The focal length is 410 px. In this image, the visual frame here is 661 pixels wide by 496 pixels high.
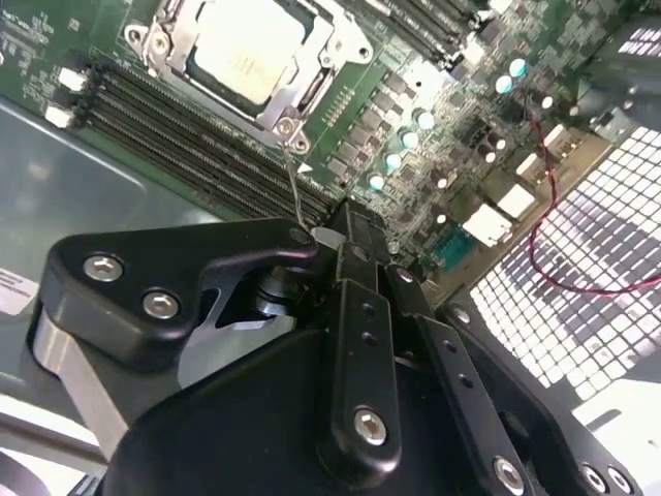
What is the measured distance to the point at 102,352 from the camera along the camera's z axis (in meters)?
0.070

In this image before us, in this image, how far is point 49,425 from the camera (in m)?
0.107

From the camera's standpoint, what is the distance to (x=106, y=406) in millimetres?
65

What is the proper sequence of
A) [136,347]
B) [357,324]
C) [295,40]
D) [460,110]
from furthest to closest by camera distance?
1. [460,110]
2. [295,40]
3. [357,324]
4. [136,347]

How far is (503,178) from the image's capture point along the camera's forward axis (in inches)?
8.72

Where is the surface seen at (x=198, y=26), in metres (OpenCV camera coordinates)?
(-0.060, -0.101, 0.188)

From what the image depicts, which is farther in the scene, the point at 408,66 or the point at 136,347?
the point at 408,66

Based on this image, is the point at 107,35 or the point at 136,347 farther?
the point at 107,35

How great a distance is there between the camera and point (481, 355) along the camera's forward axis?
4.27 inches

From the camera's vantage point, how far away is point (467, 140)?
0.740 ft

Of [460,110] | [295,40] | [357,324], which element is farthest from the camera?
[460,110]

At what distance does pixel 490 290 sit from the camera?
21.7 centimetres

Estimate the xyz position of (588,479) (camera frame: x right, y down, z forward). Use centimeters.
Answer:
(5.0, 4.5, 7.8)

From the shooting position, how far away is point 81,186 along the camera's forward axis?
20.5 centimetres

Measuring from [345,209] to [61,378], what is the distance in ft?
0.357

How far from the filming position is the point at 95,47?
0.198 m

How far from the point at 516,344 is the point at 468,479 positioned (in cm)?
13.5

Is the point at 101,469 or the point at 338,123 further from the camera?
the point at 338,123

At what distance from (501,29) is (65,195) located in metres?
0.224

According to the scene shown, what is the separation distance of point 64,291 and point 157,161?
0.576ft

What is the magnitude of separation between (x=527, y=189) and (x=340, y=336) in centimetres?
17.3

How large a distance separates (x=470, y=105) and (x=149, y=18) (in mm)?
166

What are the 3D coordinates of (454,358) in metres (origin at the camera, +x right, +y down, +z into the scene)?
(0.028, 0.025, 0.092)
